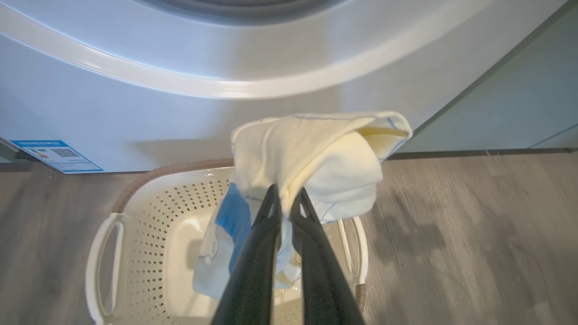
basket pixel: [149, 234]
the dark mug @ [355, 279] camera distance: not in this picture
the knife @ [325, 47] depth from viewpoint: not visible
